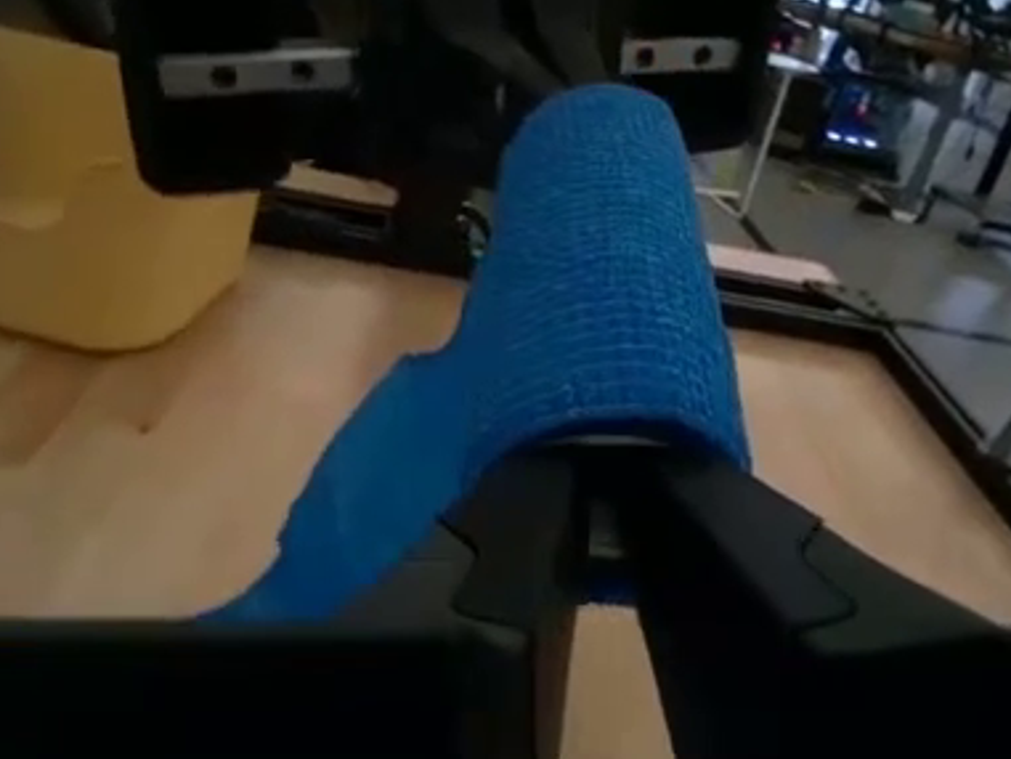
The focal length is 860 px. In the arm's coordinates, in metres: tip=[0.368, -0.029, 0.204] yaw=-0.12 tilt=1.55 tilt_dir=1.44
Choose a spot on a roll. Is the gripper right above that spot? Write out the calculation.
Roll: pixel (601, 242)
Going straight down, the gripper lands at: (595, 447)
Error right in the picture: about -0.004 m
Error up in the picture: about 0.014 m
Picture right, in the arm's axes = (cos(yaw), sin(yaw)) = (cos(-0.12), sin(-0.12)) = (0.993, -0.120)
Picture up, in the arm's axes = (-sin(yaw), cos(yaw)) = (0.120, 0.993)
Move = error right * picture right + error up * picture up = -0.004 * (0.993, -0.120) + 0.014 * (0.120, 0.993) = (-0.002, 0.014) m
Goal = tip + move = (0.368, -0.029) + (-0.002, 0.014) = (0.366, -0.015) m
Length of the move = sqrt((-0.002)^2 + 0.014^2) = 0.014 m
Lined up (within 0.02 m)? 0.014 < 0.02, so yes
